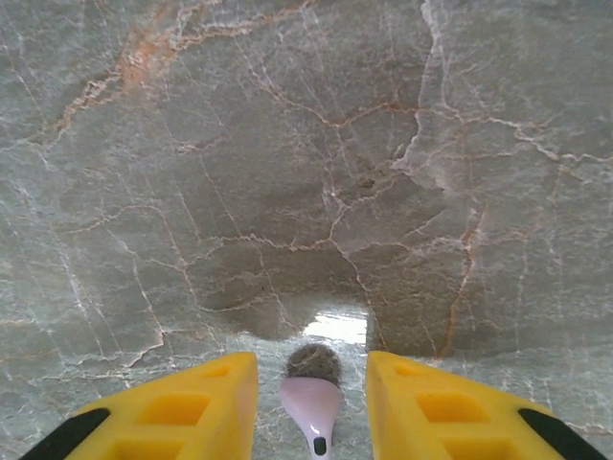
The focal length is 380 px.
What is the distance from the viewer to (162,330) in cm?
10.7

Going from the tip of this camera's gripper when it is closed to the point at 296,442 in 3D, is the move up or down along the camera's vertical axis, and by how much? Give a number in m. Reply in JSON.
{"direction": "down", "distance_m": 0.031}

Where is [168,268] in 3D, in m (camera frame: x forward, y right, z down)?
(0.101, -0.038, 0.011)

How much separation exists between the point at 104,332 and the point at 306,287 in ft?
0.21

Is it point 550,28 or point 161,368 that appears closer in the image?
point 550,28

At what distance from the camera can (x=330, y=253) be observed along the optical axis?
9.3cm

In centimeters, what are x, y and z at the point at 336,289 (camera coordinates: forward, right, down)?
(9.6, 0.7, 1.6)

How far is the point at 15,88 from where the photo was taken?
9.1 centimetres

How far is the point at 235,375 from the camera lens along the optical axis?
0.249 ft

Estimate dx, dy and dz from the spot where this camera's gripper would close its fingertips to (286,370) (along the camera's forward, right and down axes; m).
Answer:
(0.012, -0.007, 0.005)

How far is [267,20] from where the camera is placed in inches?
3.08

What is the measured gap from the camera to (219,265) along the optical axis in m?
0.10

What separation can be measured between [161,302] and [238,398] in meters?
0.04

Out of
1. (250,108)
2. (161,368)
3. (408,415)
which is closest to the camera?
(408,415)

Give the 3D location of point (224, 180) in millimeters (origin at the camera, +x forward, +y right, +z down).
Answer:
(91, -21, -11)

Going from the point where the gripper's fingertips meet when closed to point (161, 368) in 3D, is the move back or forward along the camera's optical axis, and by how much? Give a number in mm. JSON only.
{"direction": "forward", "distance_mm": 19}

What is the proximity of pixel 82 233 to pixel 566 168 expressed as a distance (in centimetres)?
11.9

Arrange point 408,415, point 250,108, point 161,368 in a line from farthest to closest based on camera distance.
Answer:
point 161,368, point 250,108, point 408,415

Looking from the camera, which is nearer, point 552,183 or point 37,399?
point 552,183

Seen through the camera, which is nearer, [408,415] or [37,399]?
[408,415]

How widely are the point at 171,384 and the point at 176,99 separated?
0.06 meters

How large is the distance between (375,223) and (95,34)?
0.254ft

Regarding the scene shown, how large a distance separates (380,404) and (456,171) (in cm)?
5.2

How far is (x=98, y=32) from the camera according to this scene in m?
0.08

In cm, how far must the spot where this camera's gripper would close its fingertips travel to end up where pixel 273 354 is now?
1.5

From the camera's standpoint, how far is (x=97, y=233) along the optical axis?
100mm

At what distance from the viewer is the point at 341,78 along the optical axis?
0.262ft
